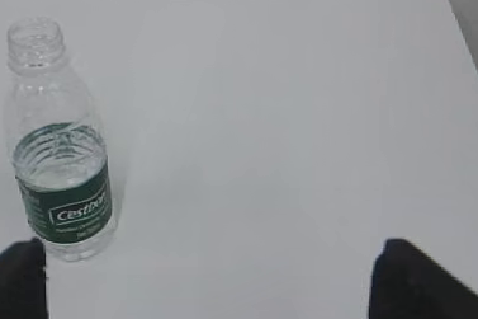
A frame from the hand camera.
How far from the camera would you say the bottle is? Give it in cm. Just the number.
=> 36.7
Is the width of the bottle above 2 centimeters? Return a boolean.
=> True
